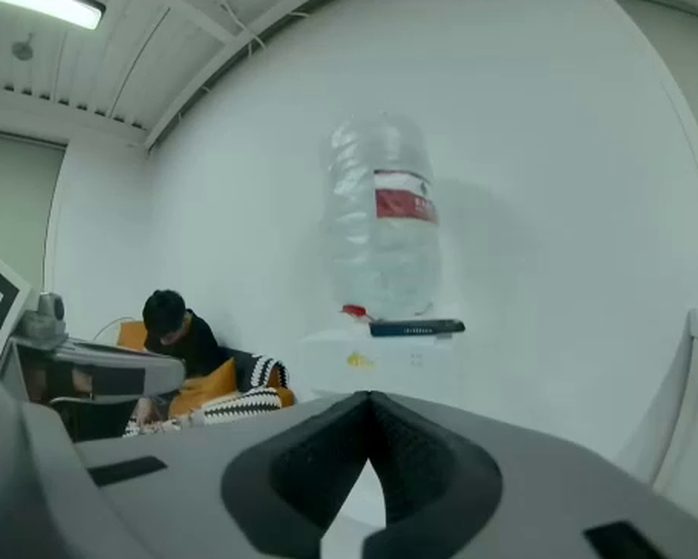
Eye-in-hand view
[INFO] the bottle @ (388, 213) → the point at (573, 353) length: 59.8 centimeters.
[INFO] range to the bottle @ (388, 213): 42.1 centimeters.
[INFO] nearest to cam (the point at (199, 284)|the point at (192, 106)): The point at (199, 284).
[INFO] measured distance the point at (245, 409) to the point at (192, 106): 268.0 centimeters.
